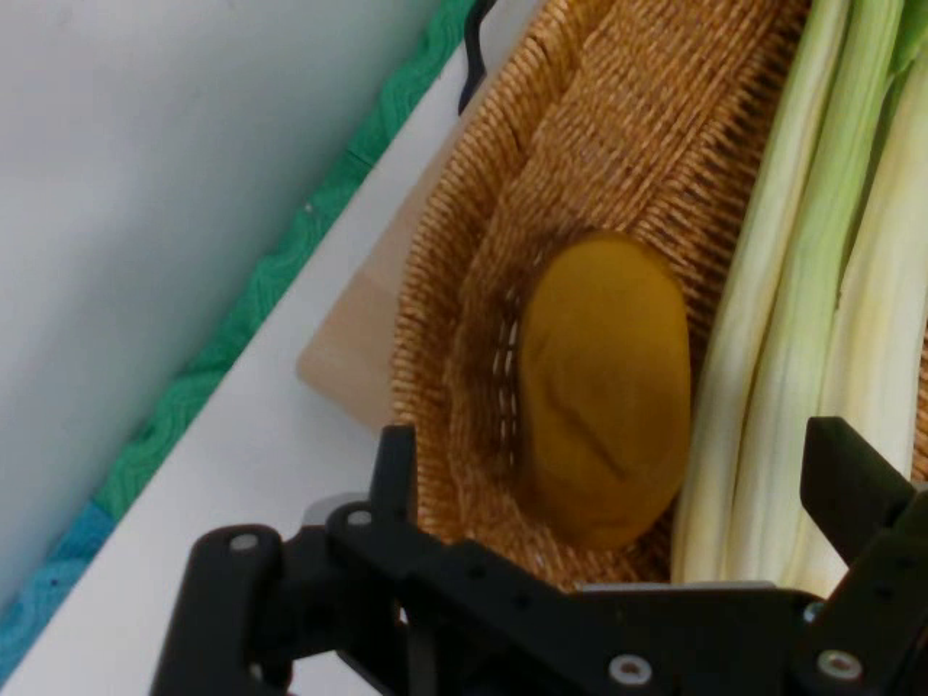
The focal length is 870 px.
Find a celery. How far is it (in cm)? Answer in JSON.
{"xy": [812, 290], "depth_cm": 24.6}
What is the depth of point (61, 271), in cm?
44.3
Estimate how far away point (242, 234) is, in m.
0.538
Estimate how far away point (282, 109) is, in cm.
49.6
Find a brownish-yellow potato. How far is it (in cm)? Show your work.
Position in the image: (602, 384)
Edge pixels: (595, 551), (612, 233)
Span in pixels = sqrt((612 - 595)^2 + (551 - 233)^2) = 318 px
Actual span: about 9.1 cm
Depth = focal length * actual span / span in pixels = 870 * 9.1 / 318 = 24.9 cm
